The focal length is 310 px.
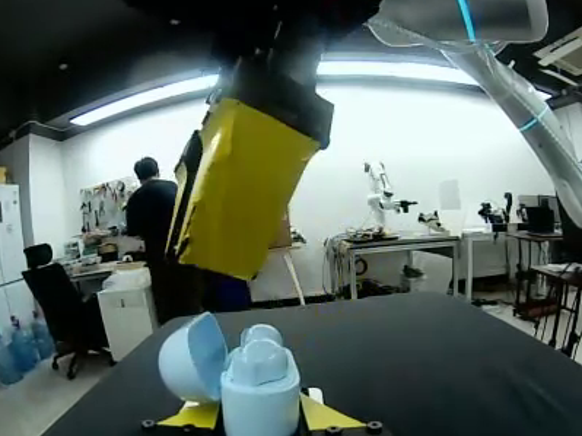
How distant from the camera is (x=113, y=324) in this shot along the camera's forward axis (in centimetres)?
196.1

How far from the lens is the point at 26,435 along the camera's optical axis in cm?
93.4

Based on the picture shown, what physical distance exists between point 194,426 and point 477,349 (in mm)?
447

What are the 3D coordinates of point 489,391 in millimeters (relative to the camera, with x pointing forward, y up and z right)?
(258, -182, 236)

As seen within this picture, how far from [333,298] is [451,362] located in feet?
9.238

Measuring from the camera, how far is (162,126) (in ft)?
10.557

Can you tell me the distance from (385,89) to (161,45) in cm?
245.9

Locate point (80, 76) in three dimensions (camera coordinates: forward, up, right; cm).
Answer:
(270.9, 181.1, -232.6)

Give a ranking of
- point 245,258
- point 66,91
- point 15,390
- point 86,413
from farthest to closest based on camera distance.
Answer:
point 66,91 > point 15,390 > point 86,413 > point 245,258

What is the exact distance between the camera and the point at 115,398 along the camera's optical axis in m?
0.305

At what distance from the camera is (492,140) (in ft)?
10.142

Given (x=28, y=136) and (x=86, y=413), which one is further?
(x=28, y=136)

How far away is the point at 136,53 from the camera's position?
2733mm

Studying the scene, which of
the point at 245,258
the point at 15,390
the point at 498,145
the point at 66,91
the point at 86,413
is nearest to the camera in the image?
the point at 245,258

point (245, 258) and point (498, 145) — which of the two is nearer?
point (245, 258)

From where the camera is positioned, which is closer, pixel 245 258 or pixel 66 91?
pixel 245 258

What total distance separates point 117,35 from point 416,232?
3.717 m

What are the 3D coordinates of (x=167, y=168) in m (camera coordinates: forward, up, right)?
(3.174, 0.588, -1.334)

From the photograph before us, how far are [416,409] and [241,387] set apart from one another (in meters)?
0.276

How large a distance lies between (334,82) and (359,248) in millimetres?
2015

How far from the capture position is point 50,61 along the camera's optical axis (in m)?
2.440

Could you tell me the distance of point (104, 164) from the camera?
3.195 metres

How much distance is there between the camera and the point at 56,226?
2949mm
